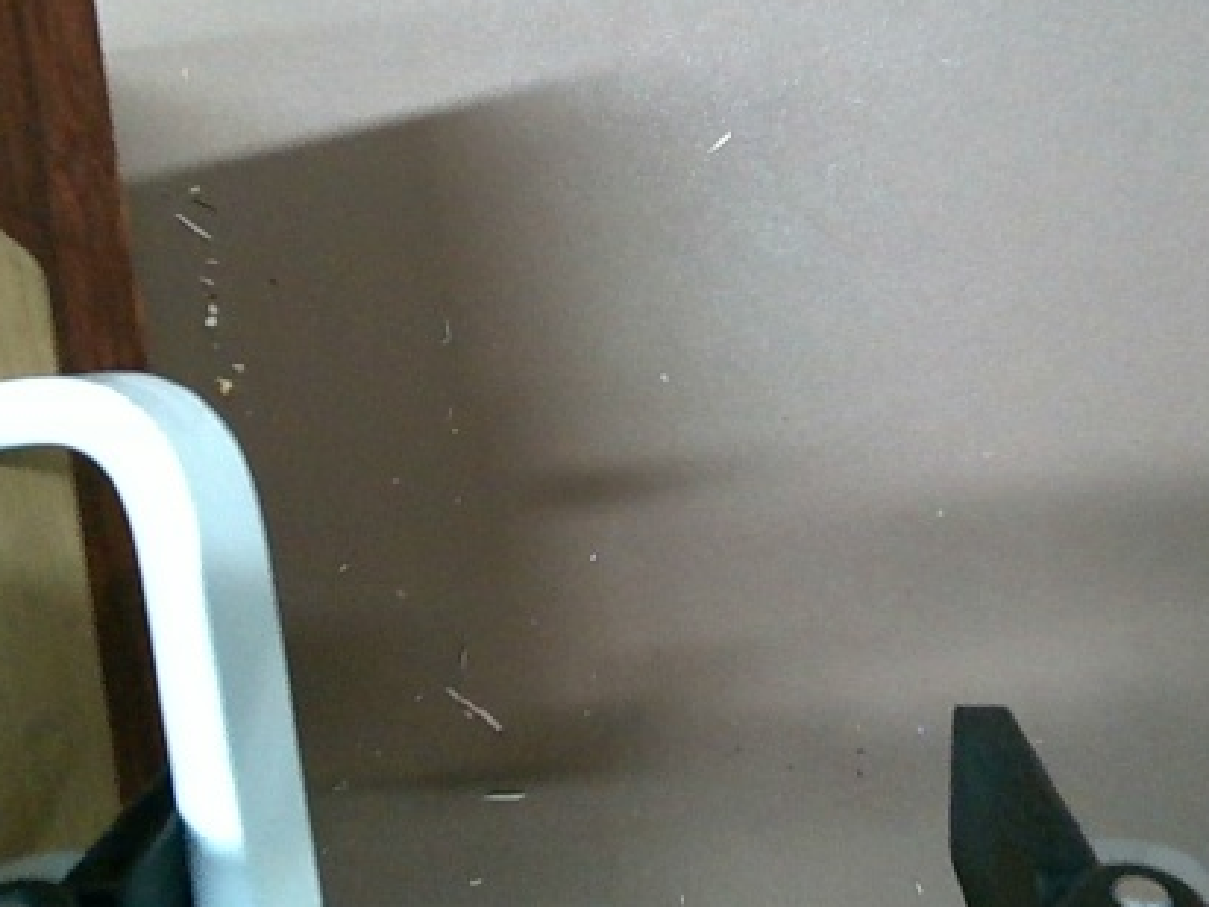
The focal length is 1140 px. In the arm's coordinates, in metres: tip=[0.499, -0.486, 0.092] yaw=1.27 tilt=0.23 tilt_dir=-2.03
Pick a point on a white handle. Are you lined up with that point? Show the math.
White handle: at (171, 456)
Going straight down, the gripper lands at: (751, 555)
Gap right in the image: about -0.032 m
Gap up in the image: about 0.051 m
Image right, in the arm's axes = (cos(yaw), sin(yaw)) = (cos(1.27), sin(1.27)) = (0.296, 0.955)
Image up, in the arm's axes = (-sin(yaw), cos(yaw)) = (-0.955, 0.296)
Move = gap right * image right + gap up * image up = -0.032 * (0.296, 0.955) + 0.051 * (-0.955, 0.296) = (-0.058, -0.015) m
Target = tip + move = (0.499, -0.486) + (-0.058, -0.015) = (0.441, -0.501) m
Distance to move = sqrt((-0.058)^2 + (-0.015)^2) = 0.060 m
Lined up (within 0.02 m)? 0.060 >= 0.02, so no
